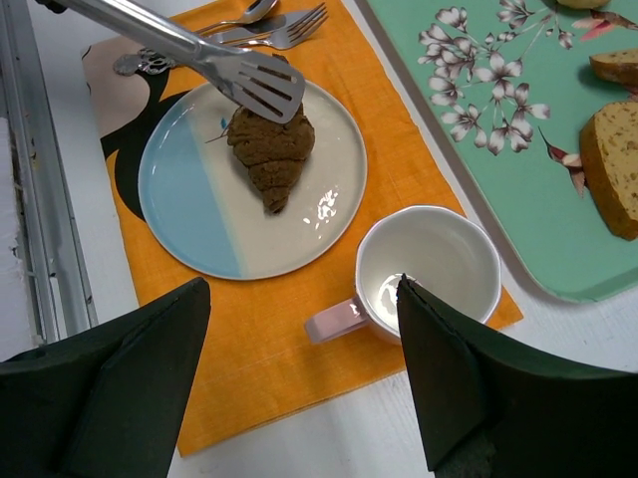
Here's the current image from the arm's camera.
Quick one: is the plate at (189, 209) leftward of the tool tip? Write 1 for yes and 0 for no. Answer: 1
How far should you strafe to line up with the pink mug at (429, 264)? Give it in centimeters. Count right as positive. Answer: +8.2
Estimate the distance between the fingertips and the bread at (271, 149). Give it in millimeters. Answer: 203
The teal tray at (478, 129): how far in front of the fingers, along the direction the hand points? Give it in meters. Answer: 0.236
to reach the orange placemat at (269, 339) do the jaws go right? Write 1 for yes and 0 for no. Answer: 0
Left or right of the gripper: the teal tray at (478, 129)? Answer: right
